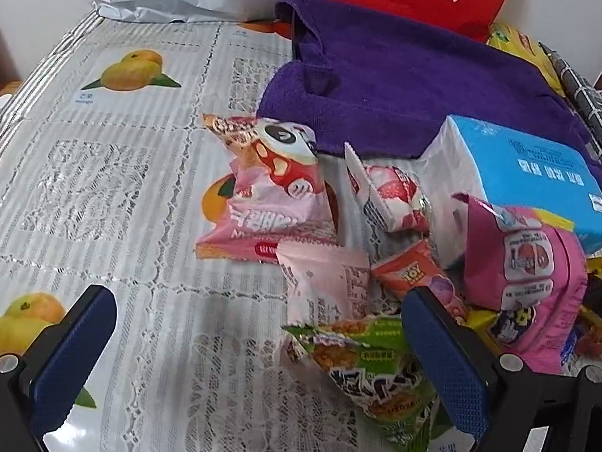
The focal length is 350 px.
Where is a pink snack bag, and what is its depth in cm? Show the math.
Location: (280, 198)
Endpoints: (264, 261), (272, 119)
Size in the image = √((272 - 264)² + (261 - 119)²) = 142 px
Real size ≈ 6.9 cm
Distance = focal length × real size / size in the image = 350 × 6.9 / 142 = 17.0 cm
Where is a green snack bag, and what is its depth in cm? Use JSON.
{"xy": [367, 357], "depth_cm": 11.2}
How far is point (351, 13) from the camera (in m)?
0.351
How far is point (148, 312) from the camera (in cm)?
16.2
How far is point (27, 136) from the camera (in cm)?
22.6
